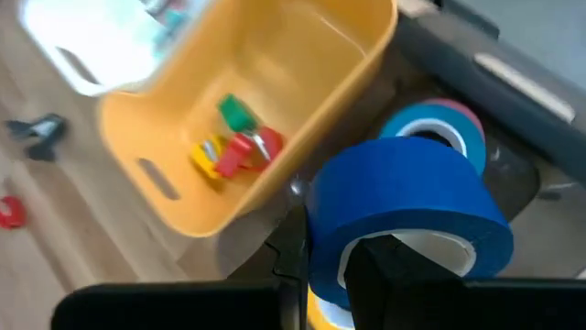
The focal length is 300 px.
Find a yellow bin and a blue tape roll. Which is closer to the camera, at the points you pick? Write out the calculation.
Yellow bin: at (287, 53), depth ≈ 26.4 cm
Blue tape roll: at (399, 187), depth ≈ 7.1 cm
Depths: 7.1 < 26.4
Closer to the camera: blue tape roll
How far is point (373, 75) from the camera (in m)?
0.212
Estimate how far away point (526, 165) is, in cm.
20.1
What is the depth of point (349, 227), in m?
0.074
